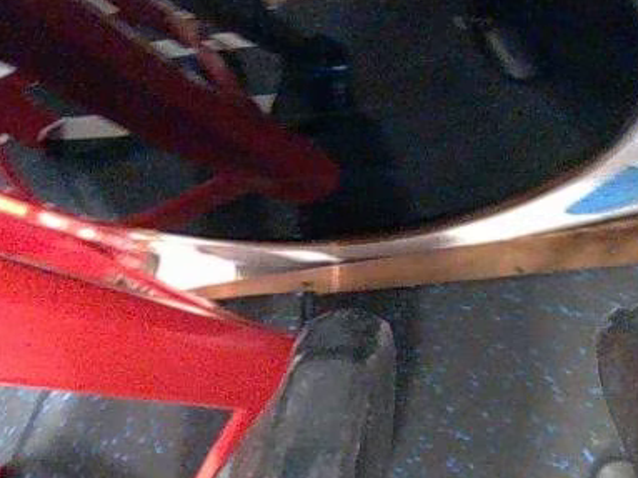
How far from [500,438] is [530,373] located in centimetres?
6.8

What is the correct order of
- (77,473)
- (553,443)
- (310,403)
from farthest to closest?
(77,473)
(553,443)
(310,403)

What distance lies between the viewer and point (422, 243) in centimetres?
72.1

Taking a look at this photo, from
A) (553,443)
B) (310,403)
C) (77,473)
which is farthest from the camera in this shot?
(77,473)

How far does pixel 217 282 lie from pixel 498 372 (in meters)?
0.354

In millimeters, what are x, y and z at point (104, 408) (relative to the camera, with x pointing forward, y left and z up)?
(798, 246, -198)

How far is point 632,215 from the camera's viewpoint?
666 mm

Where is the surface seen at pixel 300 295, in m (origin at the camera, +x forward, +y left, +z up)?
(0.737, 0.018, -0.062)

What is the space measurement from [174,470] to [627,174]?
1.831ft

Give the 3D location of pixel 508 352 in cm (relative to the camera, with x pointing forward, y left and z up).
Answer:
(63.7, -18.5, -11.1)

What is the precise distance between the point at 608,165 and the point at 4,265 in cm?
44.9

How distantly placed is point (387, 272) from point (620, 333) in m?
0.663

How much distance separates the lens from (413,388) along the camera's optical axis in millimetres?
657

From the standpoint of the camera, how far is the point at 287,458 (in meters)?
0.063

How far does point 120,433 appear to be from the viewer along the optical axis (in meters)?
0.781

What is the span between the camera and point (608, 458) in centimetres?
56.4

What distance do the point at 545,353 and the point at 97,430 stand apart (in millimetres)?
512

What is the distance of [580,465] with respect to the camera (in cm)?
57.6

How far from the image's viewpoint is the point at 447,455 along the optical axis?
62.4 centimetres

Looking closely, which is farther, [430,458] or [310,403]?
[430,458]

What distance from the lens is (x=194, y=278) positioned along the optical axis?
816mm

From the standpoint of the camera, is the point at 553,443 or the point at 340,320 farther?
the point at 553,443
